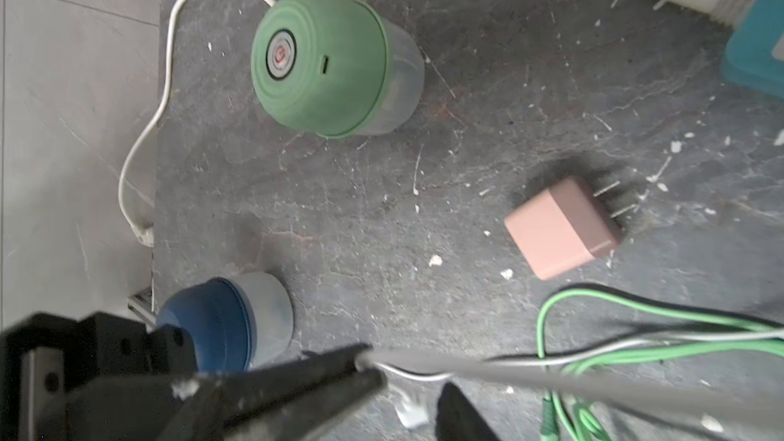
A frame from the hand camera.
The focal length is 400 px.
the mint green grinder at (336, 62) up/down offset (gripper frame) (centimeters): 3.9 up
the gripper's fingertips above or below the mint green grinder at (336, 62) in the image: below
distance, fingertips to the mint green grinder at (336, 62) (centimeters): 17.2
